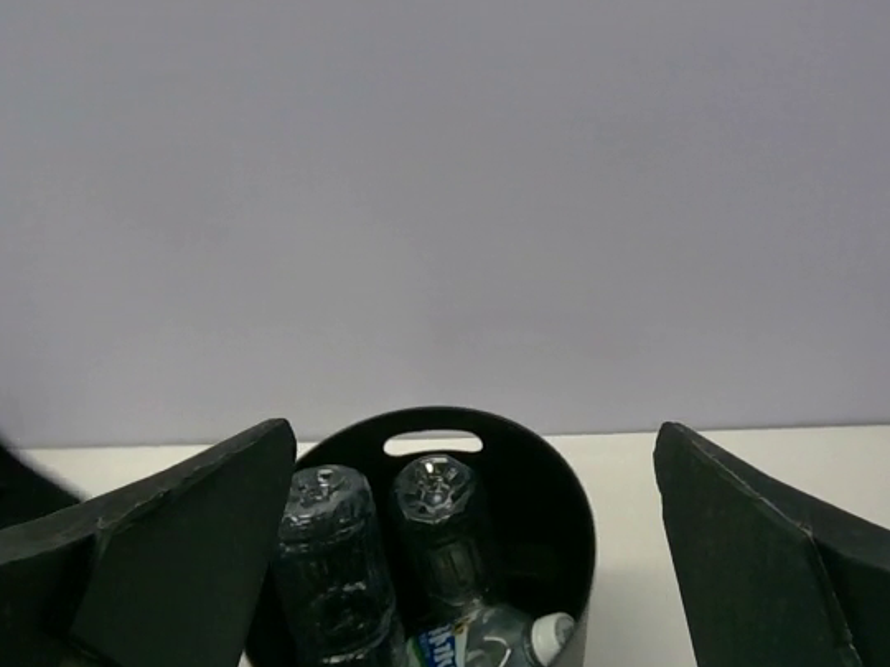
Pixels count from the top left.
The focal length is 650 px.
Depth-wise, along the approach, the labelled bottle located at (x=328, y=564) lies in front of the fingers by 58 mm.
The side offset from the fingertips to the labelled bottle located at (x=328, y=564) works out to 86 mm left.
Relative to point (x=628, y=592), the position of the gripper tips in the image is higher.
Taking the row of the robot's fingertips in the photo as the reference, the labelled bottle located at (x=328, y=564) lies below it.
